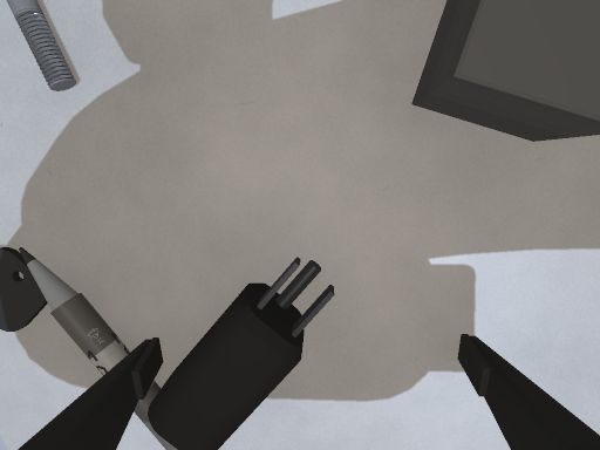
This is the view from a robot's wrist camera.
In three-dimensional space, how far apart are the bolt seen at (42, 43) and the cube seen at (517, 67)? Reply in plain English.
That's roughly 129mm.
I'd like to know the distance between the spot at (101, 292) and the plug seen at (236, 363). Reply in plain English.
About 65mm.
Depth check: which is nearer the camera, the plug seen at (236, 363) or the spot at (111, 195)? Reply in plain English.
Looks like the plug seen at (236, 363).
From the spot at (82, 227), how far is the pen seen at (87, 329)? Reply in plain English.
Straight line: 35mm.
